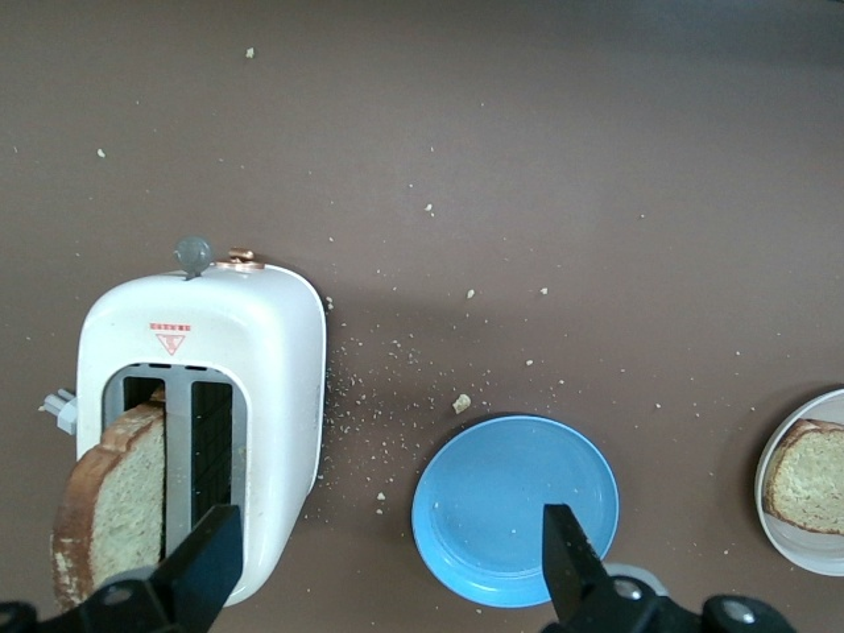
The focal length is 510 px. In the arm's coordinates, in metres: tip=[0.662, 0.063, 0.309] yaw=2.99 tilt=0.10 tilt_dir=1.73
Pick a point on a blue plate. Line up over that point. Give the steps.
Blue plate: pixel (484, 488)
Going straight down, the gripper lands at: (404, 327)
Offset right in the image ≈ 0.073 m
Offset up in the image ≈ -0.161 m
Image right, in the arm's axes = (cos(yaw), sin(yaw)) = (cos(2.99), sin(2.99)) = (-0.989, 0.151)
Image up, in the arm's axes = (-sin(yaw), cos(yaw)) = (-0.151, -0.989)
Move = offset right × image right + offset up × image up = 0.073 × (-0.989, 0.151) + (-0.161) × (-0.151, -0.989) = (-0.048, 0.170) m
New position = tip + move = (0.662, 0.063) + (-0.048, 0.170) = (0.614, 0.233) m
Length of the move = √((-0.048)² + 0.170²) = 0.177 m
Lined up before the move (within 0.02 m)? 0.177 ≥ 0.02, so no
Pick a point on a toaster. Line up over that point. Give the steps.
Toaster: pixel (227, 332)
Going straight down, the gripper lands at: (404, 327)
Offset right in the image ≈ -0.104 m
Offset up in the image ≈ 0.031 m
Image right, in the arm's axes = (cos(yaw), sin(yaw)) = (cos(2.99), sin(2.99)) = (-0.989, 0.151)
Image up, in the arm's axes = (-sin(yaw), cos(yaw)) = (-0.151, -0.989)
Move = offset right × image right + offset up × image up = -0.104 × (-0.989, 0.151) + 0.031 × (-0.151, -0.989) = (0.098, -0.046) m
New position = tip + move = (0.662, 0.063) + (0.098, -0.046) = (0.760, 0.017) m
Length of the move = √(0.098² + (-0.046)²) = 0.108 m
Lined up before the move (within 0.02 m)? 0.108 ≥ 0.02, so no
